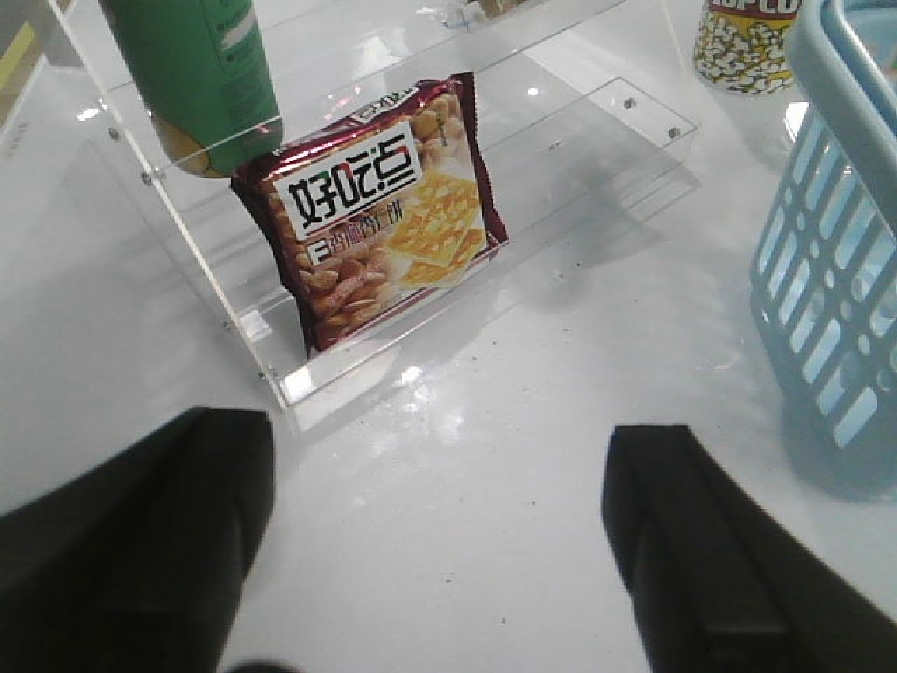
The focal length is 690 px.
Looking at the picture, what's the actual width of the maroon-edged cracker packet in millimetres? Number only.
136
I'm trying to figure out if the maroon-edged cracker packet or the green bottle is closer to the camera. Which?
green bottle
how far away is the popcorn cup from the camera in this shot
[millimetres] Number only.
539
